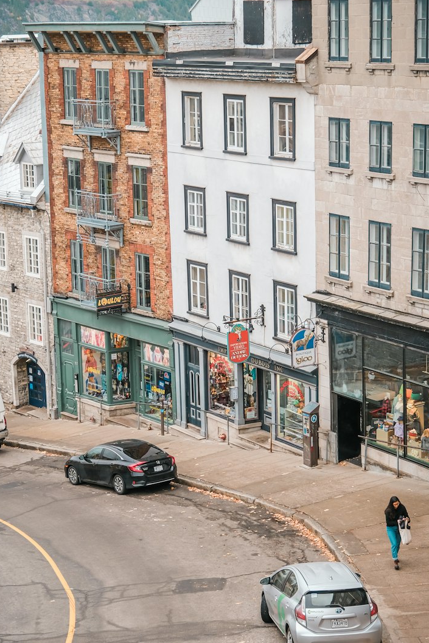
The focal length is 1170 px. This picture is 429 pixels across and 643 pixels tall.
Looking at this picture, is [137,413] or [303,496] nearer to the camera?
[303,496]

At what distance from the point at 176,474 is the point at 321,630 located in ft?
49.0

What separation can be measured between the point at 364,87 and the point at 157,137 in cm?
1100

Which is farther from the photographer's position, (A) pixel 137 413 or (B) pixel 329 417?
(A) pixel 137 413

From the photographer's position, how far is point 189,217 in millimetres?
40614

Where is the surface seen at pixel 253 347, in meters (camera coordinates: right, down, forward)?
(1.26, 0.83, 37.96)

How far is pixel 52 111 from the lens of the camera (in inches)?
1829

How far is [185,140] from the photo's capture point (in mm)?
39984

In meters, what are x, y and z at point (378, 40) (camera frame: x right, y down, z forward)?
(4.39, -7.52, 31.42)

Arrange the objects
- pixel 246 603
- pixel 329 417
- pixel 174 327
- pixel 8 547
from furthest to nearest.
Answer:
pixel 174 327 > pixel 329 417 > pixel 8 547 > pixel 246 603

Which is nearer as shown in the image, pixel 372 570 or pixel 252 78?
pixel 372 570

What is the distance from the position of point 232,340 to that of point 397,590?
1458 cm

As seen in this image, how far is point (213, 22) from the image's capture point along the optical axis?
42.5 meters

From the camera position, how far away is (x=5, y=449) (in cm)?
4342

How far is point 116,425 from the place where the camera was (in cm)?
4554

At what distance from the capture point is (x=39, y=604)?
24.7 meters

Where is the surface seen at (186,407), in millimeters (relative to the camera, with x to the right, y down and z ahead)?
(-1015, 3110, 42366)

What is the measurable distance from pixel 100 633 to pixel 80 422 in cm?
2529

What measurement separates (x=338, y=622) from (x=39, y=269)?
31322mm

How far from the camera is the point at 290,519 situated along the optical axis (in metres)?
29.8

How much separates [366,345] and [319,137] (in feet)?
20.2

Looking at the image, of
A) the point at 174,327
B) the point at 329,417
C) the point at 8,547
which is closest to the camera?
the point at 8,547

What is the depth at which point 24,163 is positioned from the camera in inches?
1928
